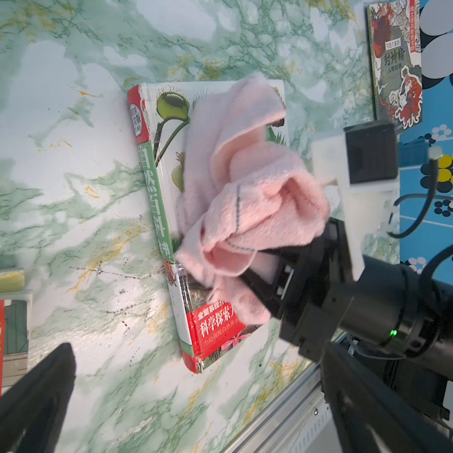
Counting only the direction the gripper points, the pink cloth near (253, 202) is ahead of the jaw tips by 9.3 centimetres.
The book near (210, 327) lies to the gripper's right.
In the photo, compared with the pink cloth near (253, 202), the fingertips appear lower.
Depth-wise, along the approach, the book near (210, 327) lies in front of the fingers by 11.4 centimetres.
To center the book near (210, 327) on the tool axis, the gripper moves 1.7 centimetres to the right and 12.1 centimetres down.
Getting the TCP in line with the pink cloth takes 4.0 centimetres to the right and 1.7 centimetres up.
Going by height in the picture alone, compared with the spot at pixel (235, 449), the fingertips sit higher.
